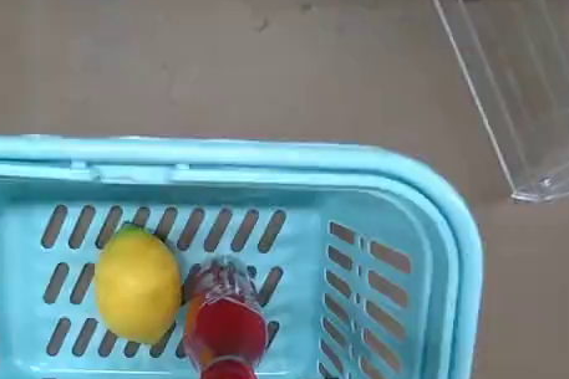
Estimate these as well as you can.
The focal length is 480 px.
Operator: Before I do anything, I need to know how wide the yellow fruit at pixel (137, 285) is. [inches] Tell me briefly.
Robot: Best guess: 2.7 inches.
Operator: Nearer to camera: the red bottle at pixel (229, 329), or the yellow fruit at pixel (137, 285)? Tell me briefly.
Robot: I'd say the red bottle.
